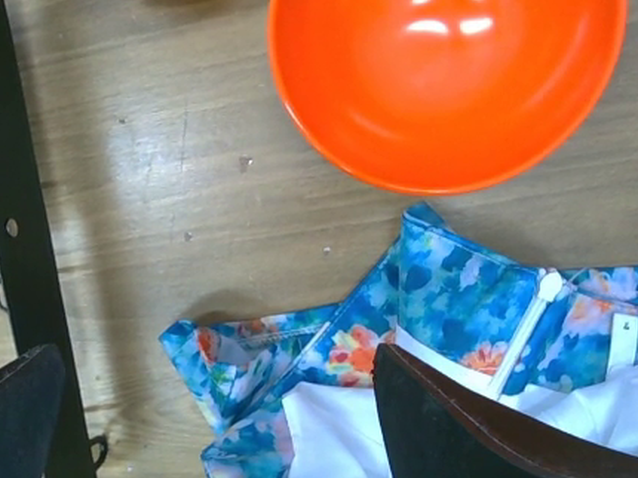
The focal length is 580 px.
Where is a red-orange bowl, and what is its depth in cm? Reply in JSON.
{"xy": [445, 51], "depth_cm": 23.1}
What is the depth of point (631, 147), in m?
0.254
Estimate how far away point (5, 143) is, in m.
0.261
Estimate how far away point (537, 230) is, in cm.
26.8
